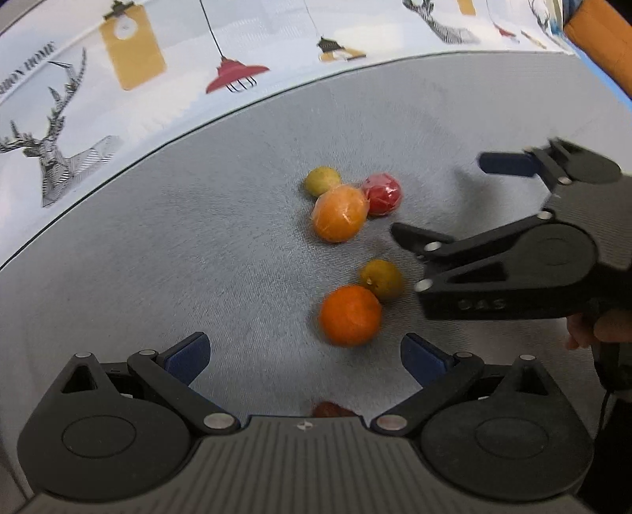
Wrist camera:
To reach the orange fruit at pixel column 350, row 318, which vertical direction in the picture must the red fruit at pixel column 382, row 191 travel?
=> down
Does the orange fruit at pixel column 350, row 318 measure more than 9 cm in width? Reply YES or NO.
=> NO
